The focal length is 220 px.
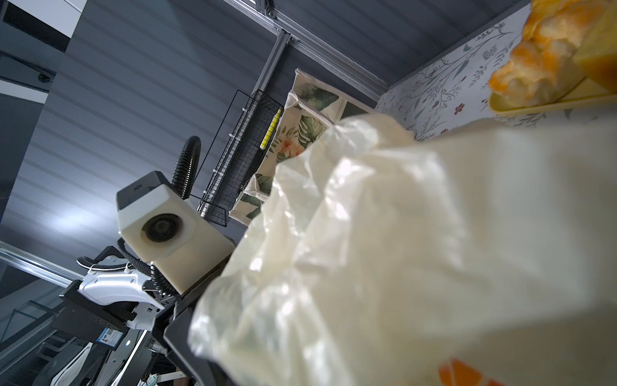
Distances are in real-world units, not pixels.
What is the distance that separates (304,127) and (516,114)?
275 millimetres

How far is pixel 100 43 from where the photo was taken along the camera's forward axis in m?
0.670

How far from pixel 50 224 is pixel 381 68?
117.9 cm

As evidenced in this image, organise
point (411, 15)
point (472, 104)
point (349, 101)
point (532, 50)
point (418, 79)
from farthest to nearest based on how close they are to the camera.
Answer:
point (418, 79) → point (411, 15) → point (349, 101) → point (472, 104) → point (532, 50)

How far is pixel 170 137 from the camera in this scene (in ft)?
2.353

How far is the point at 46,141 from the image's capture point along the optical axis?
0.683m

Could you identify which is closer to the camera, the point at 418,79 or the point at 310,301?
the point at 310,301

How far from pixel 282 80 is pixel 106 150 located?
61.4cm

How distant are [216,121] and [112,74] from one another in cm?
34.1

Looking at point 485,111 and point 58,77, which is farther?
point 58,77

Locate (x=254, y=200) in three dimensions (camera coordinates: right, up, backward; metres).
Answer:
(-0.076, -0.021, -0.380)

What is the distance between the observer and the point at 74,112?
0.682m

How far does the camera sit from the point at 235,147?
0.720 m

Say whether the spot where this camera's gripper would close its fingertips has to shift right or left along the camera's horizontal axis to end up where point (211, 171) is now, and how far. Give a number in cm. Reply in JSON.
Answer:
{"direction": "left", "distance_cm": 29.2}

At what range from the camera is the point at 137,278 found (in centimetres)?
35.5

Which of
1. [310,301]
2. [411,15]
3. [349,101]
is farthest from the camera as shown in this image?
[411,15]

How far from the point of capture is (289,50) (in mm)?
725

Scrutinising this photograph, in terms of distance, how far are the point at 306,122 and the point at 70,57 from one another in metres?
0.814

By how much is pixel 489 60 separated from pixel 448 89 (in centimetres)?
6.7

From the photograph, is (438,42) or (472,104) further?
(438,42)

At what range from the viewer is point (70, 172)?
70.0 cm

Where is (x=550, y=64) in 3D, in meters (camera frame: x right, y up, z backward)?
(0.228, 0.104, -0.194)

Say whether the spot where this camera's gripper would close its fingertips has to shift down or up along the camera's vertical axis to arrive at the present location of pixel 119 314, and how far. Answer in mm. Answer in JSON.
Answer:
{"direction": "down", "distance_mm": 161}

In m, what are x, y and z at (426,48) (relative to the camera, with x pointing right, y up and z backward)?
(0.313, 0.318, -0.523)

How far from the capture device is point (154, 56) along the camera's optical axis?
2.257ft

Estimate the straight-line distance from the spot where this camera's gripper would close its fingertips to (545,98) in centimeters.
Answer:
29.2

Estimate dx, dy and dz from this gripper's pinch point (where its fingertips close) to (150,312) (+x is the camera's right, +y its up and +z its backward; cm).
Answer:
(-26.5, -16.1, -29.7)
